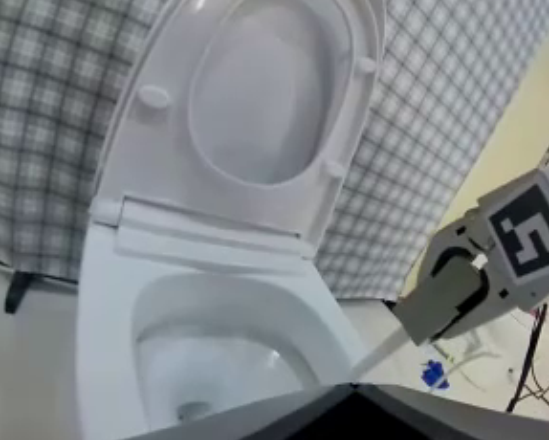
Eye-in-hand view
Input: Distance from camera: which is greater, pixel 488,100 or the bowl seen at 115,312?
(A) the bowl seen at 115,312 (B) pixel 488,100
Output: (B)
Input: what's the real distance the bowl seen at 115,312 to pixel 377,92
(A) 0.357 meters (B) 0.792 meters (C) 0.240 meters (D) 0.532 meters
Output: (B)
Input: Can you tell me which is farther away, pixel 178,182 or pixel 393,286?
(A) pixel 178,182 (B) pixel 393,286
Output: (B)
